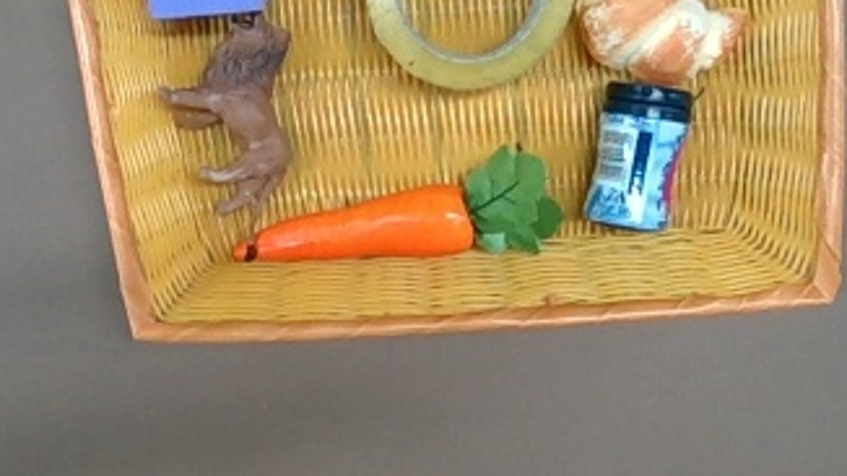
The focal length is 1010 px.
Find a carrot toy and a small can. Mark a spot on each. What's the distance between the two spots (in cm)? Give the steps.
Carrot toy: pixel (500, 209), depth ≈ 57.2 cm
Small can: pixel (645, 118), depth ≈ 54.4 cm
Gap in the image plane ≈ 8.8 cm
Depth gap = 57.2 - 54.4 = 2.8 cm
Total distance = √(gap in the image plane² + depth gap²) = √(8.8² + 2.8²) = 9.2 cm
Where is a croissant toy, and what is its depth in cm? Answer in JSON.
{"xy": [645, 22], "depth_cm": 52.8}
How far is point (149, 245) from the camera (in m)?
0.569
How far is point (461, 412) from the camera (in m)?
0.628
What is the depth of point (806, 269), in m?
0.550
